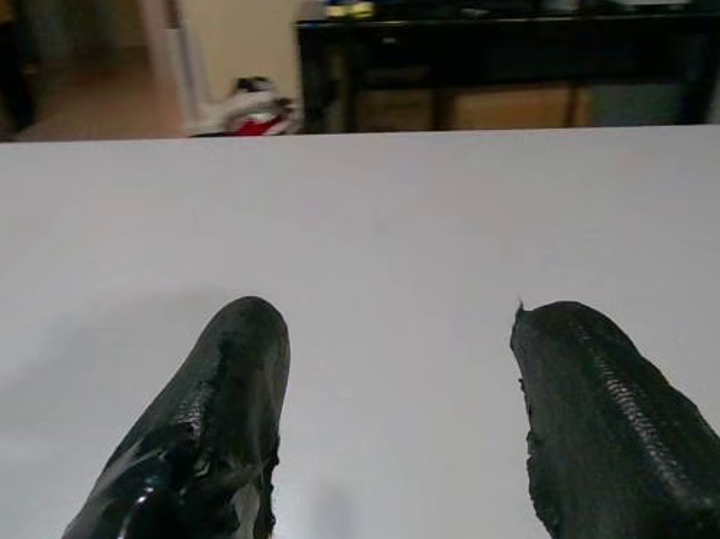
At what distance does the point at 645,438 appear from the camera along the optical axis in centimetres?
6.4

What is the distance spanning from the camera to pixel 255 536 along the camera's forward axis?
0.238 feet

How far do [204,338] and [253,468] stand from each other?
2.0cm

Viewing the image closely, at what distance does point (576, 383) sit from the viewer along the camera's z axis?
7.5 cm

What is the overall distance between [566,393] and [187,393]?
0.160ft

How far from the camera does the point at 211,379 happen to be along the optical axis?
72 millimetres

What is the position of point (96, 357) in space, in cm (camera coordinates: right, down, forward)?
(-15.1, 5.0, 33.5)

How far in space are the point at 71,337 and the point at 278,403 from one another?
1.007 ft

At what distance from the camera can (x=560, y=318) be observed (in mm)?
85

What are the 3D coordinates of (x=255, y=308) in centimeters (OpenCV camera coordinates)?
(-1.7, 0.6, 9.3)

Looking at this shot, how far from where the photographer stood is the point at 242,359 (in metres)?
0.078

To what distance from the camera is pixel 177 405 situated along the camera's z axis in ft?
0.222

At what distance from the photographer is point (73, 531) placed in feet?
0.195

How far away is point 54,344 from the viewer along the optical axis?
0.347m

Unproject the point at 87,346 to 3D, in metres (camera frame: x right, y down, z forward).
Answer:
(-0.160, 0.045, 0.345)
